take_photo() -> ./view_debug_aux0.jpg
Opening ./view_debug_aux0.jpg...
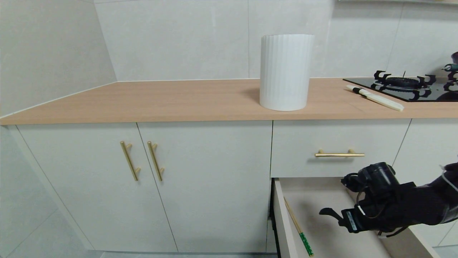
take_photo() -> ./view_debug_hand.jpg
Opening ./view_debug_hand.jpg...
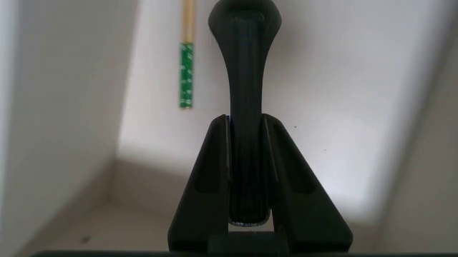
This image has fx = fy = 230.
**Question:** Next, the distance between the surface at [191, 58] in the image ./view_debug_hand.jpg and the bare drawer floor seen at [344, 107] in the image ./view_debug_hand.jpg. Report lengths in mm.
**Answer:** 179 millimeters.

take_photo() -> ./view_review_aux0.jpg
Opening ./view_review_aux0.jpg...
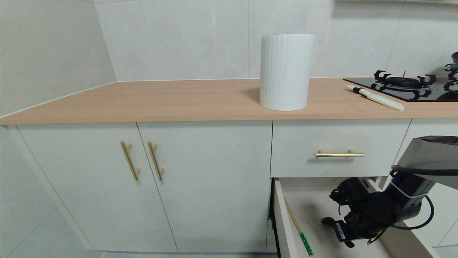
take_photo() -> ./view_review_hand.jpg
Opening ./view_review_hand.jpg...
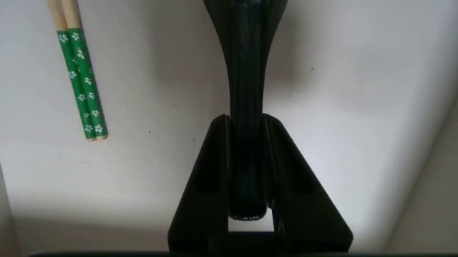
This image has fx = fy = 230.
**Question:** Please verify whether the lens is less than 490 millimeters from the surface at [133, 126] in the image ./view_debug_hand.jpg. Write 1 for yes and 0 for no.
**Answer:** 1

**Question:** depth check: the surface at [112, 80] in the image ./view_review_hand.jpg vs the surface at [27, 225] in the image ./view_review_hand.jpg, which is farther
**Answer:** The surface at [27, 225] in the image ./view_review_hand.jpg.

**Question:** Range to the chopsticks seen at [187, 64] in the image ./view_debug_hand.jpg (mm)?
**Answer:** 269 millimeters.

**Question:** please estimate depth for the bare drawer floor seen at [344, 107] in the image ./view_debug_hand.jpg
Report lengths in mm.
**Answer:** 254 millimeters.

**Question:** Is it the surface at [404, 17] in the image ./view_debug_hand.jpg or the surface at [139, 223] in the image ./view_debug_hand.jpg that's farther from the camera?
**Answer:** The surface at [139, 223] in the image ./view_debug_hand.jpg.

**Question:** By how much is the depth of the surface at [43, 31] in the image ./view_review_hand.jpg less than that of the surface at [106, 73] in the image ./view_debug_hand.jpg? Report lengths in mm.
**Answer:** 95 millimeters.

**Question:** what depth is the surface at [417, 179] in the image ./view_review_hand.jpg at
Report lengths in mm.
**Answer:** 179 millimeters.

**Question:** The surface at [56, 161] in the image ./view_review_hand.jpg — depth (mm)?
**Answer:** 189 millimeters.

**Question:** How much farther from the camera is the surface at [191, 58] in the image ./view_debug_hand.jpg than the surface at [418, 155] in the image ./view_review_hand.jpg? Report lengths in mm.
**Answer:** 94 millimeters.

